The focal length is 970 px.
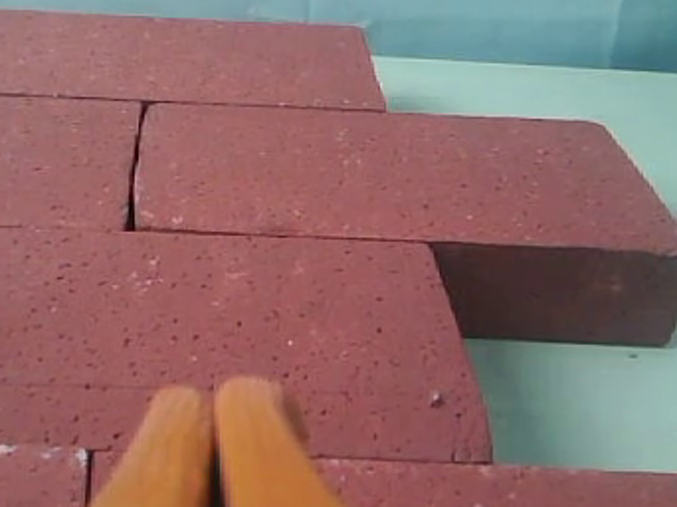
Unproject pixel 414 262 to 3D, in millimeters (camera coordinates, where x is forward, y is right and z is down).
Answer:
(392, 30, 3)

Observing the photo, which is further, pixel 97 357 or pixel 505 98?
pixel 505 98

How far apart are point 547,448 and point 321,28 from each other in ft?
0.980

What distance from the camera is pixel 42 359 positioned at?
32.0 centimetres

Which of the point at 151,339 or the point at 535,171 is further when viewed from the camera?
the point at 535,171

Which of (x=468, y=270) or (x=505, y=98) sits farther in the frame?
(x=505, y=98)

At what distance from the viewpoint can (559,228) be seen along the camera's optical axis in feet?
1.395

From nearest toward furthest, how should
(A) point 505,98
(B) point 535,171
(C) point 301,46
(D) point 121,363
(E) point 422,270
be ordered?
(D) point 121,363 < (E) point 422,270 < (B) point 535,171 < (C) point 301,46 < (A) point 505,98

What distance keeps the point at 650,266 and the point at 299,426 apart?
0.611 feet

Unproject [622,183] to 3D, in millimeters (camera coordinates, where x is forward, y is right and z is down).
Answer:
(465, 128, -33)

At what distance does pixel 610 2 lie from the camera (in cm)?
68.8

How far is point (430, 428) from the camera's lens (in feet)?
1.047

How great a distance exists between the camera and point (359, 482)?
289 mm

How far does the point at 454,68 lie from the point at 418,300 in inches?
13.65

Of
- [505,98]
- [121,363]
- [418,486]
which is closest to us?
[418,486]

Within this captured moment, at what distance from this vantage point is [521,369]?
0.427 meters

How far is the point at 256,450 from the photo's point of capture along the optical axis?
0.098 metres

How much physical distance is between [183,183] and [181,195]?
1.1cm

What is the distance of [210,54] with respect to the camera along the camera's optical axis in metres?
0.537

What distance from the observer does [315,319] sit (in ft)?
1.167

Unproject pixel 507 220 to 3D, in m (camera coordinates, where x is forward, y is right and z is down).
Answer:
(0.426, 0.071, -0.014)

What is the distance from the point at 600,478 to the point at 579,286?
0.137m

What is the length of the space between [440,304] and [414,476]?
9.2 centimetres
